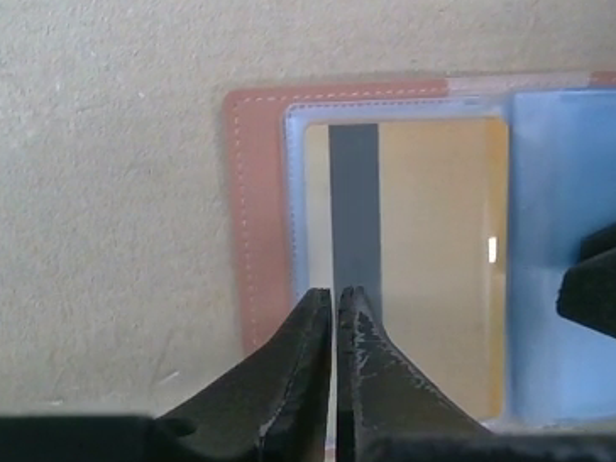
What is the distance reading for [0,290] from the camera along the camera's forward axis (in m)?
0.175

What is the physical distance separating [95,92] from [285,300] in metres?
0.073

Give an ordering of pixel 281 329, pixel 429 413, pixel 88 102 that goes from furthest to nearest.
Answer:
pixel 88 102 → pixel 281 329 → pixel 429 413

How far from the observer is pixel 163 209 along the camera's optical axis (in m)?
0.174

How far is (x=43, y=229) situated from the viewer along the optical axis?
0.566 ft

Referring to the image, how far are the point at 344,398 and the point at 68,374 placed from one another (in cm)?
11.8

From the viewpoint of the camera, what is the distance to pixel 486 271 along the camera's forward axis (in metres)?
0.184

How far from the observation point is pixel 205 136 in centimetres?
17.2

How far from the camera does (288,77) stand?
0.171m

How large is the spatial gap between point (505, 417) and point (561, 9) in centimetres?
12.0

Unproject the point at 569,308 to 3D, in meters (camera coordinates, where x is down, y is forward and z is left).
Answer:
(0.019, 0.155, -0.063)

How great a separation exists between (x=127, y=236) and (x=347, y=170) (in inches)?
2.35

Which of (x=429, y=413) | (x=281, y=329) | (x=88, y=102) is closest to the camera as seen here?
(x=429, y=413)

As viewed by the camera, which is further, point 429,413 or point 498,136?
point 498,136

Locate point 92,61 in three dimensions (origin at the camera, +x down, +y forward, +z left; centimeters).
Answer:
(-4.2, 16.6, 5.3)

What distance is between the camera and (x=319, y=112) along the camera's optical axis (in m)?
0.173

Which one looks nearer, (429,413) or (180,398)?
(429,413)

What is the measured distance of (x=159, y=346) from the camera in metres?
0.182

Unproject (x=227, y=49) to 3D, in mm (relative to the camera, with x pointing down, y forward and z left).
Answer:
(-46, 168, 20)

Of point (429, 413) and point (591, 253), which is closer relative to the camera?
point (429, 413)

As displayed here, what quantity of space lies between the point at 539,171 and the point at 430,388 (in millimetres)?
105

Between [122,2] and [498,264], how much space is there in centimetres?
12.0

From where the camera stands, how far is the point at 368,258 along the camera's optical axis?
0.182 meters
